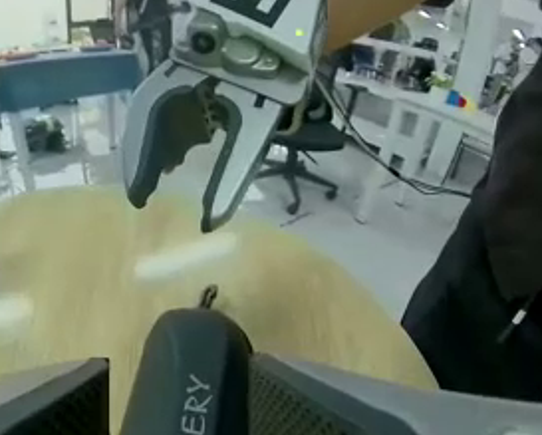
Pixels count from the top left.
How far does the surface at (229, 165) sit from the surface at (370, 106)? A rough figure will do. 3680mm
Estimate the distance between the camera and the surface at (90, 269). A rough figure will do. 249mm
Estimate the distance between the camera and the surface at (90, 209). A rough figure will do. 323mm
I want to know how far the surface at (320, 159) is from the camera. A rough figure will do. 2646mm
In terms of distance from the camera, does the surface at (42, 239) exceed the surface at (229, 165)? Yes
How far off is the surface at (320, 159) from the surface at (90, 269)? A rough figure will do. 2532mm
